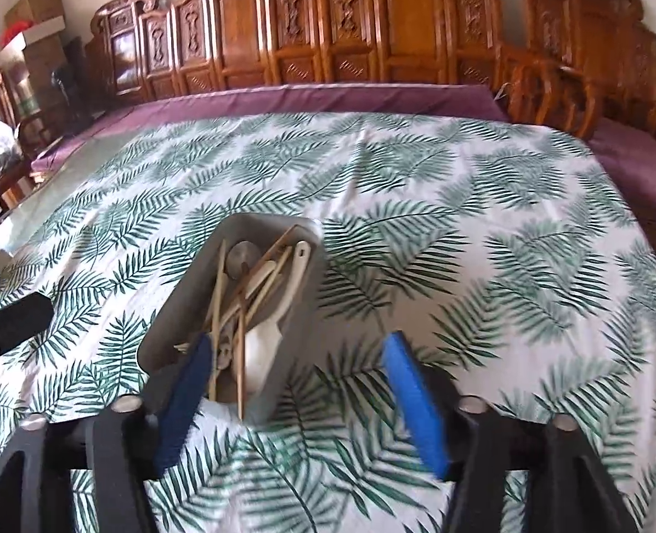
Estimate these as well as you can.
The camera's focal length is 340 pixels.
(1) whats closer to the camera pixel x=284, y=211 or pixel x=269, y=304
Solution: pixel x=269, y=304
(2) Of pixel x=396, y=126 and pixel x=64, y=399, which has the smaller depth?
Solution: pixel x=64, y=399
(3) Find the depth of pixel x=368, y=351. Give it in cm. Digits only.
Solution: 29.9
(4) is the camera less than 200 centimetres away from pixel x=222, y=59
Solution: yes
